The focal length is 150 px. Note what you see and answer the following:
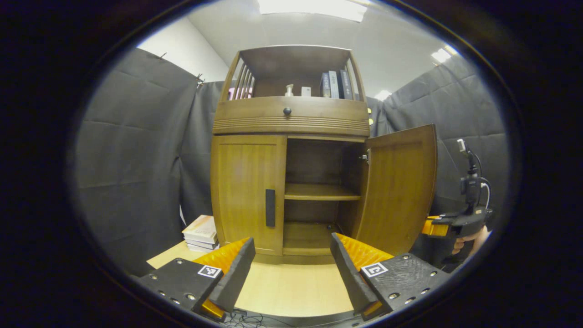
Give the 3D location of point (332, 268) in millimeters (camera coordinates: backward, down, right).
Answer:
(-522, 577, 201)

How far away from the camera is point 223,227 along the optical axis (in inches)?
21.11

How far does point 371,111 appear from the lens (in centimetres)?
128.0

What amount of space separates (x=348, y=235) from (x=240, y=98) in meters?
1.036

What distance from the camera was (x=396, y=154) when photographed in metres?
0.306

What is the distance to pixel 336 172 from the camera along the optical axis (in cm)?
88.8

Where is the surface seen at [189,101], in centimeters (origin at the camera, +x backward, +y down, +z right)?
(-101.2, -69.8, -98.3)

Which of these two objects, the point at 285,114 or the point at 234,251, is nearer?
the point at 234,251

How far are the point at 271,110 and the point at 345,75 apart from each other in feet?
1.633

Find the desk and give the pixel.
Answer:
(291, 287)

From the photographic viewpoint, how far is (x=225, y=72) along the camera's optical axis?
207.7 centimetres

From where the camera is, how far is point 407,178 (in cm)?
25.8

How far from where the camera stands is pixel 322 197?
51.8cm

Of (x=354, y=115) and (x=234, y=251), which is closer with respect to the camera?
(x=234, y=251)

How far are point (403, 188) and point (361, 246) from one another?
0.260 meters

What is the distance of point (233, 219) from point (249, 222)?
0.073m

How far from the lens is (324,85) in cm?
65.2

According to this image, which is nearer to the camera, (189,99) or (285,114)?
(285,114)

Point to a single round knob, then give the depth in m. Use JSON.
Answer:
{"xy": [287, 110], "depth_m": 0.483}
